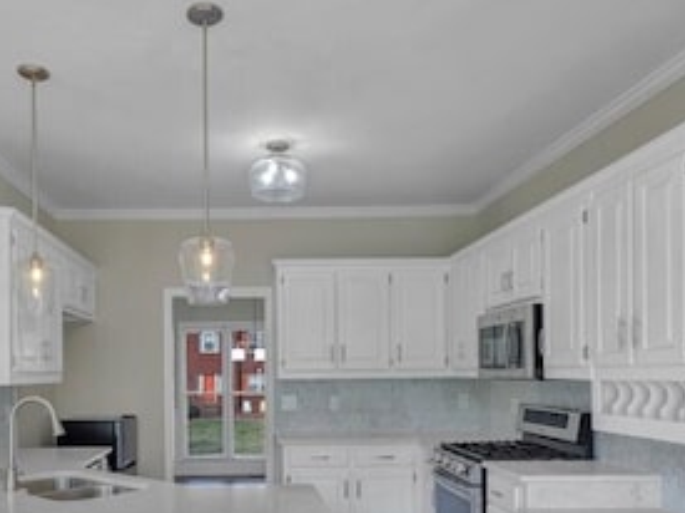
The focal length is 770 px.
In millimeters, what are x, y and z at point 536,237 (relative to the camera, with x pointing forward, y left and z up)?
(4181, -981, 73)

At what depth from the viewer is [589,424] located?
13.9 ft

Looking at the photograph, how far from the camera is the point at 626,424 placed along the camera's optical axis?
319cm

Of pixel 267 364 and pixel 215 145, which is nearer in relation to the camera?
pixel 215 145

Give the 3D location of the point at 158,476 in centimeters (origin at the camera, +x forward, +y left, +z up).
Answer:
(565, 142, -170)

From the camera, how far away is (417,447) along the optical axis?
5310 mm

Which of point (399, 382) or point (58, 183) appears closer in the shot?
point (58, 183)

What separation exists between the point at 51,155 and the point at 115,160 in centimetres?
37

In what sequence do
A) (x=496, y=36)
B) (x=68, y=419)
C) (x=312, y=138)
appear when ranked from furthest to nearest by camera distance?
1. (x=68, y=419)
2. (x=312, y=138)
3. (x=496, y=36)

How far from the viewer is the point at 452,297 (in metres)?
5.65

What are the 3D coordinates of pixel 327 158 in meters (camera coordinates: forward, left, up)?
(4.73, 0.11, 0.56)

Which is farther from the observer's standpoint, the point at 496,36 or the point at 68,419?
the point at 68,419

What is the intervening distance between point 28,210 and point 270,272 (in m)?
1.85

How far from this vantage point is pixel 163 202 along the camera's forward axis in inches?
225

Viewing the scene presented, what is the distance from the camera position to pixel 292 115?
3923mm

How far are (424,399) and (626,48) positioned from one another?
3.27 m

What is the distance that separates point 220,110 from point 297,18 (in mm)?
1011

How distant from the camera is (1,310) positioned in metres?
3.59

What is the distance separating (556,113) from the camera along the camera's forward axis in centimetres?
413

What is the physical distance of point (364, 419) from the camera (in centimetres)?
588

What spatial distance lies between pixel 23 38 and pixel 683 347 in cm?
264

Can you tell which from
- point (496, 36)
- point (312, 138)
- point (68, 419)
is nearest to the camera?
point (496, 36)

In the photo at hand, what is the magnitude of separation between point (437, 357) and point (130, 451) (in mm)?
2343
